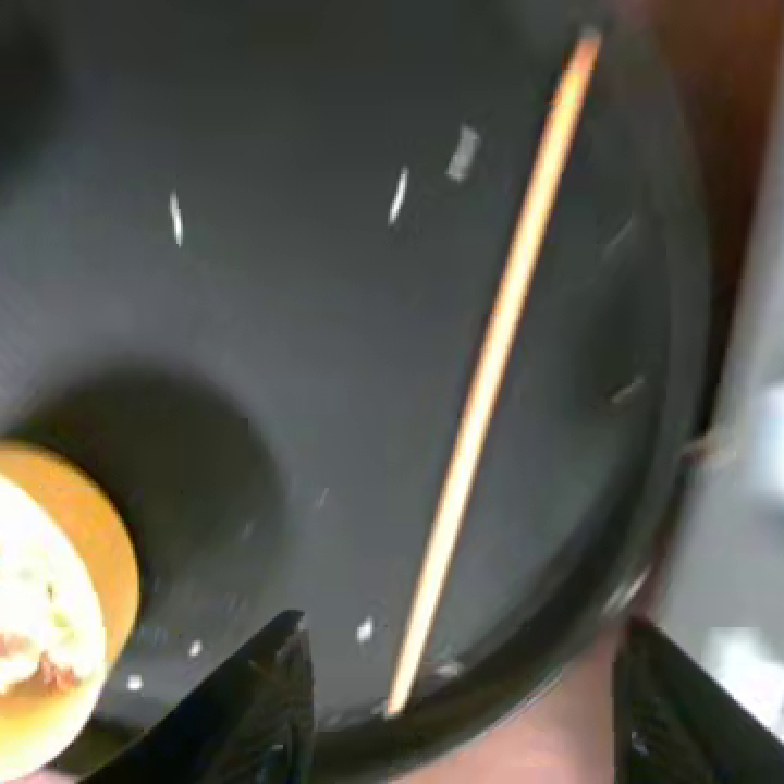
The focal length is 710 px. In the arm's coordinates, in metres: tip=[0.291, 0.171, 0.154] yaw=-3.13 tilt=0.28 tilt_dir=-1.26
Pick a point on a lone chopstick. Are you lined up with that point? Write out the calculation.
Lone chopstick: at (491, 373)
Going straight down, the gripper lands at: (493, 410)
Gap right in the picture ≈ -0.001 m
Gap up in the picture ≈ 0.014 m
Picture right, in the arm's axes = (cos(yaw), sin(yaw)) = (cos(-3.13), sin(-3.13)) = (-1.000, -0.012)
Picture up, in the arm's axes = (-sin(yaw), cos(yaw)) = (0.012, -1.000)
Move = gap right * picture right + gap up * picture up = -0.001 * (-1.000, -0.012) + 0.014 * (0.012, -1.000) = (0.001, -0.014) m
Target = tip + move = (0.291, 0.171) + (0.001, -0.014) = (0.292, 0.157) m
Distance to move = sqrt(0.001^2 + (-0.014)^2) = 0.014 m
Lined up (within 0.02 m)? 0.014 < 0.02, so yes
